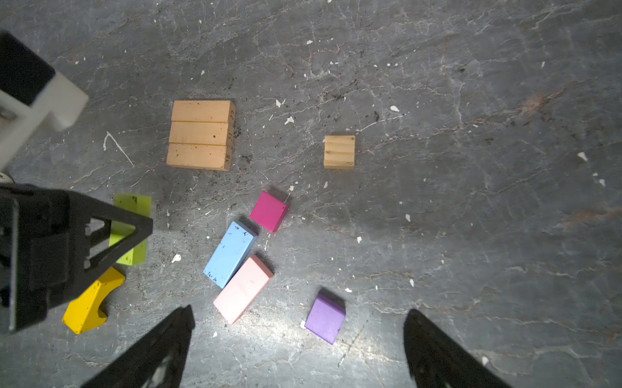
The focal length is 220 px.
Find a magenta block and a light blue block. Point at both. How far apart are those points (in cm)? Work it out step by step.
Magenta block: pixel (269, 211), depth ≈ 22.2 cm
Light blue block: pixel (230, 253), depth ≈ 22.5 cm
Offset across the image ≈ 5.8 cm
Depth offset = 22.5 - 22.2 = 0.3 cm
Total distance = sqrt(offset across the image^2 + depth offset^2) = sqrt(5.8^2 + 0.3^2) = 5.8 cm
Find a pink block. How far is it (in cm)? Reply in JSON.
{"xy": [243, 288], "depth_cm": 21.7}
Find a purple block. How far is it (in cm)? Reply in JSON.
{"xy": [326, 318], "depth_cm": 19.9}
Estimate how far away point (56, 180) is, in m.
0.30
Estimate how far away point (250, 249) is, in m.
0.24
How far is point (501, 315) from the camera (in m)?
0.19
